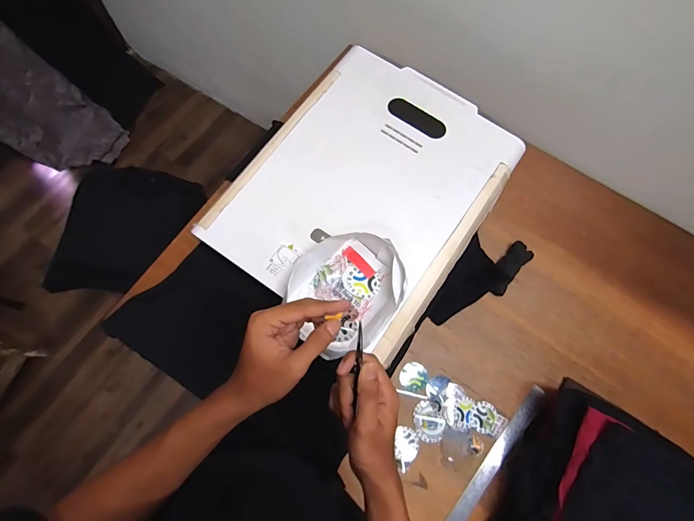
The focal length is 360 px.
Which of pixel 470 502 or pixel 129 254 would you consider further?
pixel 129 254

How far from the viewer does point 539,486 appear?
57.8 centimetres

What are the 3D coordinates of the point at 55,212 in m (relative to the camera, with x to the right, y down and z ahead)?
(-1.345, -0.220, 1.657)

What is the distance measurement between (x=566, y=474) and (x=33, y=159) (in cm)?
218.2

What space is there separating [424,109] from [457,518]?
761 millimetres

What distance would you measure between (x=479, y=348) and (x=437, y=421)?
0.556 ft

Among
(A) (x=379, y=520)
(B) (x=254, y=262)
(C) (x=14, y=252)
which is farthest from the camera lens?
(C) (x=14, y=252)

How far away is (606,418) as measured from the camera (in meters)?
0.558

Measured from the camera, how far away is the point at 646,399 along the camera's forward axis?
2.381 feet

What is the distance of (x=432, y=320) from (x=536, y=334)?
22.0 centimetres

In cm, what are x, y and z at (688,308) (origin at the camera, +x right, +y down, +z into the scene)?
(74.7, 10.6, 78.7)

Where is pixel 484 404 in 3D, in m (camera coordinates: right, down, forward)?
(0.269, 0.283, 0.706)

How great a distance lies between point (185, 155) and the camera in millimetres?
1777

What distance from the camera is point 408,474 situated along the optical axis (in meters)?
0.669

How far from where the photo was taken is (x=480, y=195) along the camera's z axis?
64.8 centimetres

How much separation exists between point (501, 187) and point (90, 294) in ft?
4.996

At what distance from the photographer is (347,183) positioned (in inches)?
25.93

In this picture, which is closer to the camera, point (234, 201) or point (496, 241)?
point (234, 201)

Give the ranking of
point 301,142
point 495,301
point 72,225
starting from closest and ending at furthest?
point 301,142 < point 495,301 < point 72,225

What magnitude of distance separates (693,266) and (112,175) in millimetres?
1508

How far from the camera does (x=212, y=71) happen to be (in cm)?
178.0

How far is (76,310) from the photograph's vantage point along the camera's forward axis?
1.406 m

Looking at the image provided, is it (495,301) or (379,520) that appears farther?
(495,301)
